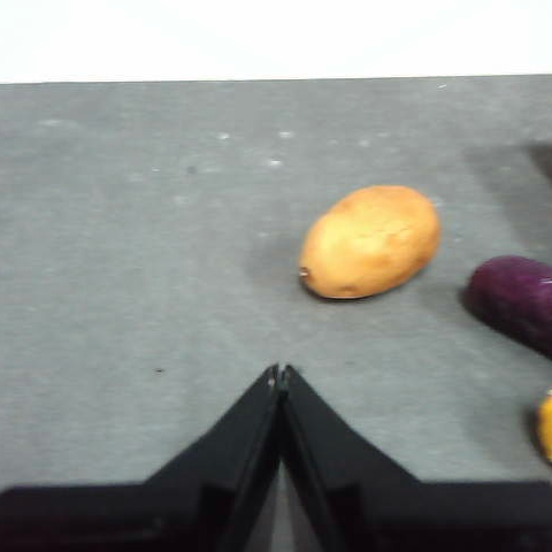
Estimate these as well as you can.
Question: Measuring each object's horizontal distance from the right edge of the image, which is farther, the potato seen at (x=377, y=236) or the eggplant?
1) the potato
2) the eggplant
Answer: 1) the potato

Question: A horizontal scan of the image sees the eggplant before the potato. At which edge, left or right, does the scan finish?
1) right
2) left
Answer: 2) left

